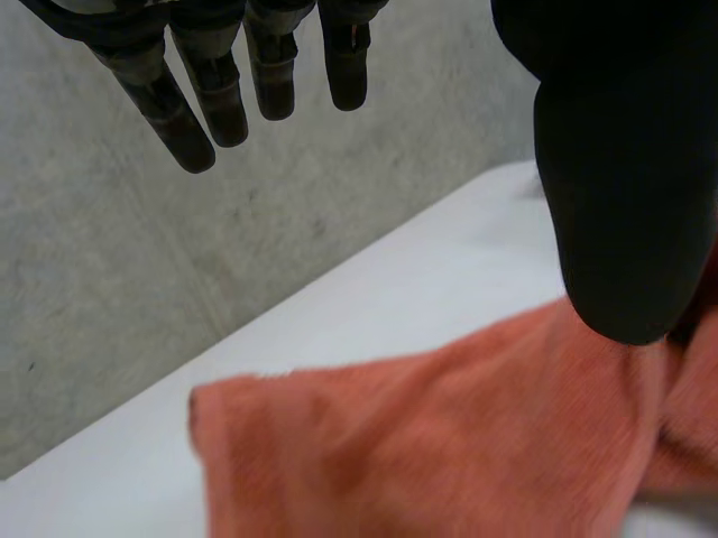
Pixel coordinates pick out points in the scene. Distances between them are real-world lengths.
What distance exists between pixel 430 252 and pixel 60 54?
20.25 inches

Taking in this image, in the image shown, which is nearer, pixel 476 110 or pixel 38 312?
pixel 38 312

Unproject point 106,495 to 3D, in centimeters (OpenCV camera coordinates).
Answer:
(-22.5, 19.8, 38.6)

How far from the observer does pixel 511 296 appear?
416 millimetres

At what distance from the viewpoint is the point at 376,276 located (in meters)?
0.613

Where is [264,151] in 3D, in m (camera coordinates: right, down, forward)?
(-0.145, -0.183, 0.665)

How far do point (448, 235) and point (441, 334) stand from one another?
0.898 ft

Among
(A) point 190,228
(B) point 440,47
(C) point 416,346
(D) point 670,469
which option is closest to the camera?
(D) point 670,469

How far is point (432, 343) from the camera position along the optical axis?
39.5cm

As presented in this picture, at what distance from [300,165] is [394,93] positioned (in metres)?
0.242

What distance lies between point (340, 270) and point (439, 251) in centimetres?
17.5

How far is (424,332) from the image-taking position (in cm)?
42.0

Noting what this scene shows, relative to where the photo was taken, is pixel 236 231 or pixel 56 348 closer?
pixel 56 348

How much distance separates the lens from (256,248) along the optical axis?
669 millimetres

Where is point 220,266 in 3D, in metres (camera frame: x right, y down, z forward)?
(-0.203, -0.010, 0.639)

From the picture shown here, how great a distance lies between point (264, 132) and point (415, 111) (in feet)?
1.026

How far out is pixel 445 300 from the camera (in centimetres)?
46.0

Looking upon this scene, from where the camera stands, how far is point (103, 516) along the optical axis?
360 millimetres

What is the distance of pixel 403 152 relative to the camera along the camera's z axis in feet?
2.681

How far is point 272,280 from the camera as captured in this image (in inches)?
26.99

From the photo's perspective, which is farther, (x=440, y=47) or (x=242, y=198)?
(x=440, y=47)

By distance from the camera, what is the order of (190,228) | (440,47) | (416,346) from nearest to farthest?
1. (416,346)
2. (190,228)
3. (440,47)

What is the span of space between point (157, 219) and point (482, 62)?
731mm
